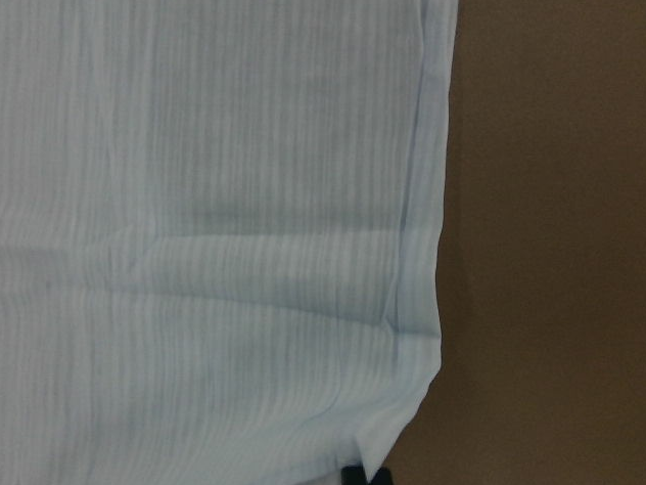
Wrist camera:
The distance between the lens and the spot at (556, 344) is 19.3cm.
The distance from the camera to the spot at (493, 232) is 19.5cm.
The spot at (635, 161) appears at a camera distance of 18.7cm.
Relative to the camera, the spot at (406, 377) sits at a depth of 19.8cm.
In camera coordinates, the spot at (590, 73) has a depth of 18.8cm.
